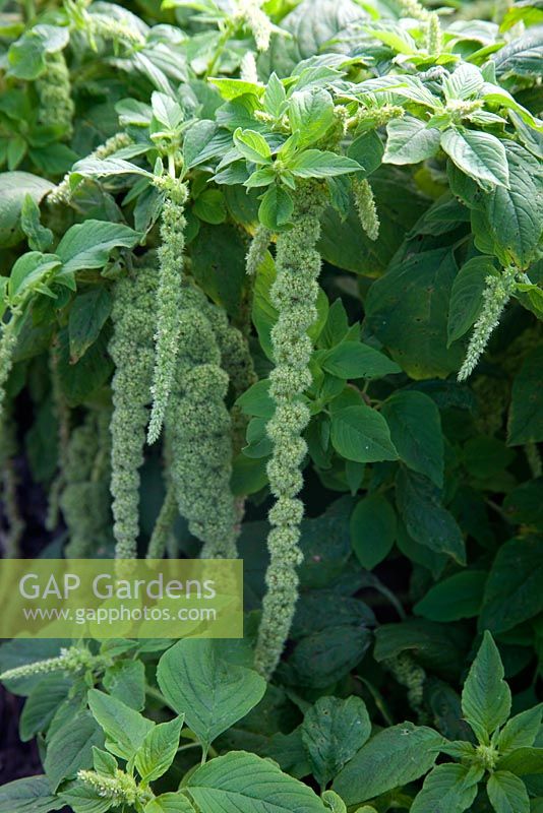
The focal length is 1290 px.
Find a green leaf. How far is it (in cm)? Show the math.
Pixel: (416, 313)
Edges: (411, 256), (421, 378)
Size in pixels = √((421 - 411)² + (378 - 256)²) = 122 px
Actual size ≈ 11.2 cm
Distance from the camera = focal length · actual size / size in pixels = 1290 · 11.2 / 122 = 118.4 cm
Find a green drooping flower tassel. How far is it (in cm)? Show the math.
Pixel: (288, 419)
Edges: (267, 675), (304, 187)
Size in pixels = √((304 - 267)² + (675 - 187)²) = 489 px
Actual size ≈ 40.2 cm
Distance from the camera = focal length · actual size / size in pixels = 1290 · 40.2 / 489 = 106.0 cm
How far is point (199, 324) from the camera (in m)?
1.142
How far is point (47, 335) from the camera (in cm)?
125.5
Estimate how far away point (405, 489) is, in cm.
123.8
